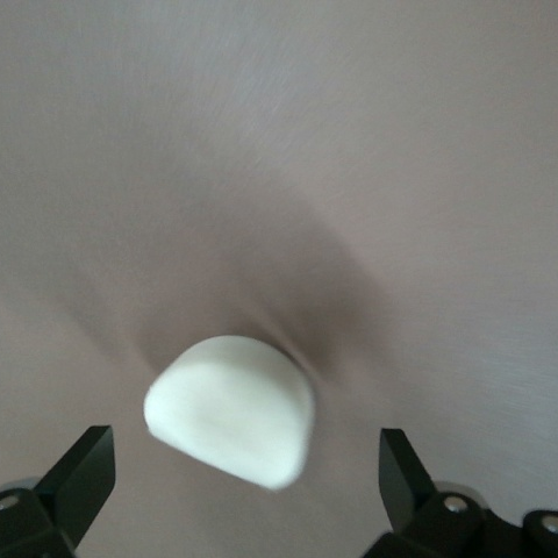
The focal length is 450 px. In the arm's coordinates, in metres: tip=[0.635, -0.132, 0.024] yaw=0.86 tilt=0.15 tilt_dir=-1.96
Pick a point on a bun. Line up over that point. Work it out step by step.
Bun: at (233, 409)
Going straight down, the gripper lands at: (246, 454)
Error right in the image ≈ -0.002 m
Error up in the image ≈ 0.019 m
Image right, in the arm's axes = (cos(yaw), sin(yaw)) = (cos(0.86), sin(0.86)) = (0.652, 0.758)
Image up, in the arm's axes = (-sin(yaw), cos(yaw)) = (-0.758, 0.652)
Move = error right × image right + error up × image up = -0.002 × (0.652, 0.758) + 0.019 × (-0.758, 0.652) = (-0.016, 0.011) m
New position = tip + move = (0.635, -0.132) + (-0.016, 0.011) = (0.619, -0.121) m
Length of the move = √((-0.016)² + 0.011²) = 0.019 m
Lined up to begin with (within 0.02 m)? 0.019 < 0.02, so yes
